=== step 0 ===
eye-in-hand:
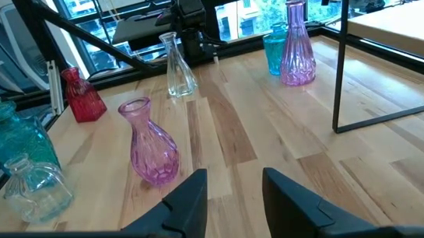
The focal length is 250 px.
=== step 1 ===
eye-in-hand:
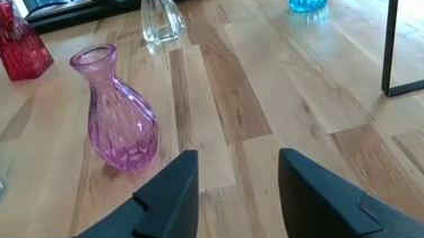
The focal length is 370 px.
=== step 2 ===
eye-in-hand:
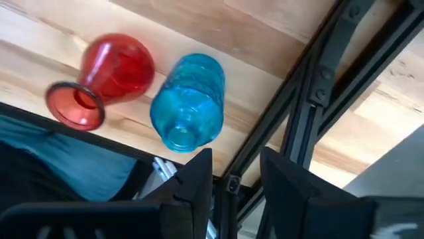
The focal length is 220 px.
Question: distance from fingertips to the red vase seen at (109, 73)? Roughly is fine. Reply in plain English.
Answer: About 148 mm straight-line.

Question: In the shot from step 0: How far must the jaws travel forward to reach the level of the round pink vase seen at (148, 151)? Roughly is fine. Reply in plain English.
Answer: Looks like 182 mm.

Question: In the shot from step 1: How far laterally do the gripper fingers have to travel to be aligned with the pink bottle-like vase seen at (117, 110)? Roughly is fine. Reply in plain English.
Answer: 83 mm to the left, more or less.

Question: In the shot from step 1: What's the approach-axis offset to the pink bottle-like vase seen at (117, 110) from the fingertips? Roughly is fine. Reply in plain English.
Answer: Around 185 mm forward.

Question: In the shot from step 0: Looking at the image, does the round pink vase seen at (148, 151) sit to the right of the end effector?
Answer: no

